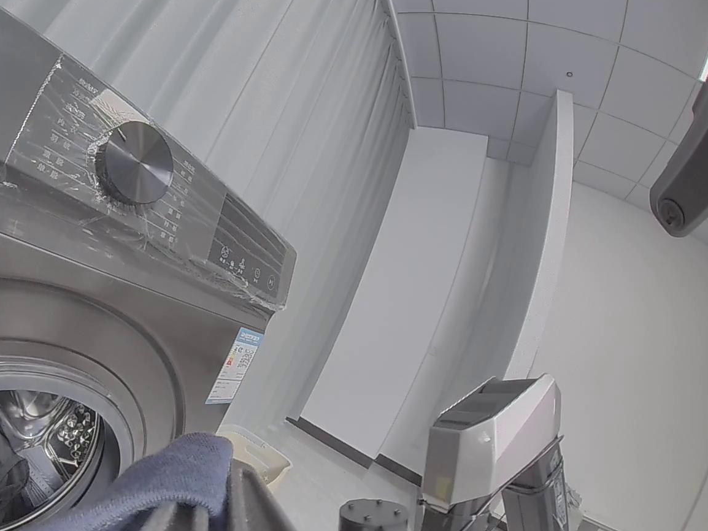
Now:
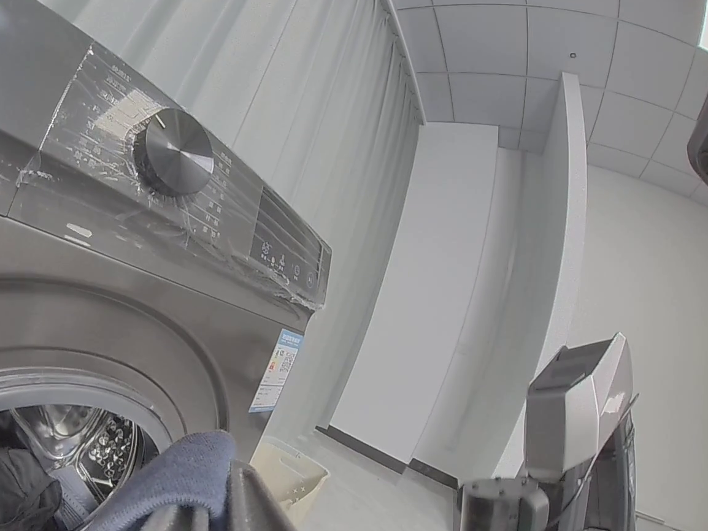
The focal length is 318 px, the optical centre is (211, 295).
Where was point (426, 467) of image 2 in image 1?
[392, 463]
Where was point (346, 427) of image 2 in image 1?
[315, 419]
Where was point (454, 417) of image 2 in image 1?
[422, 416]
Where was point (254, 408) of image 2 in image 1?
[211, 400]
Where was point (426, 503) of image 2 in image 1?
[389, 499]
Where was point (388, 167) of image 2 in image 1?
[374, 167]
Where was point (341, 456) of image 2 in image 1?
[309, 448]
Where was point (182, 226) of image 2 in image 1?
[140, 232]
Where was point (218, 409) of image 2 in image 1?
[175, 400]
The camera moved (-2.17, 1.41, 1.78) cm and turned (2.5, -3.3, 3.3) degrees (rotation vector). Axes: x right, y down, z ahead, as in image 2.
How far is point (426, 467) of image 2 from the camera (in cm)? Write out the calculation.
In image 1: (392, 463)
Lens distortion: too large to triangulate
Depth by eye: about 193.2 cm
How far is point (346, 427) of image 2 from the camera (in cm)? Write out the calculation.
In image 1: (315, 419)
Lens distortion: too large to triangulate
Depth by eye: about 220.8 cm
